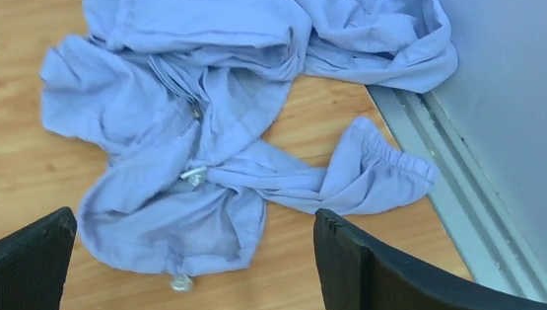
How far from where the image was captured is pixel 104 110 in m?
0.35

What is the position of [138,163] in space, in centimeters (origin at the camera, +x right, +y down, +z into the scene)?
(-10.6, 0.6, 32.0)

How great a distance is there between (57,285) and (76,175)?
251 mm

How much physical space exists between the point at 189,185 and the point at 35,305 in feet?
0.76

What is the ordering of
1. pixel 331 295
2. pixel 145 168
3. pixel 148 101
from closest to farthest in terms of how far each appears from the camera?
pixel 331 295, pixel 145 168, pixel 148 101

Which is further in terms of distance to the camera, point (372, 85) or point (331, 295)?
point (372, 85)

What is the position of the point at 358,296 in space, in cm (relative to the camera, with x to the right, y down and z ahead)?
(2.1, 3.5, 10.8)

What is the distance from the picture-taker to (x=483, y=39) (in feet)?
1.29

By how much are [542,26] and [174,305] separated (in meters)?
0.34

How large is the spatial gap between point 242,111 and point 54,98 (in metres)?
0.17

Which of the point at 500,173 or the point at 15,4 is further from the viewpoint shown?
the point at 15,4

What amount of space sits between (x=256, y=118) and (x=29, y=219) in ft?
0.69

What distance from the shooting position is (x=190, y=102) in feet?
1.17

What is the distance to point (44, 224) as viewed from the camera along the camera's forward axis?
0.381ft

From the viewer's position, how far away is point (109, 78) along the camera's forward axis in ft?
1.16

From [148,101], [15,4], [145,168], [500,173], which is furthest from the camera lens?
[15,4]

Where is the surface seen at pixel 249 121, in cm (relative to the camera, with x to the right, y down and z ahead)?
(-2.1, -2.7, 35.5)

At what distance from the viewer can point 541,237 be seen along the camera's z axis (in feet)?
1.27

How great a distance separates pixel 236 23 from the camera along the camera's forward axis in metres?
0.36

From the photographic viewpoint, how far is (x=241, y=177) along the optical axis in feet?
1.09

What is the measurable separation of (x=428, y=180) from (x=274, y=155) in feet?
0.41

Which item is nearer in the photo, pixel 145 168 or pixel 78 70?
pixel 145 168

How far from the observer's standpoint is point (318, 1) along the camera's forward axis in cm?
41.2
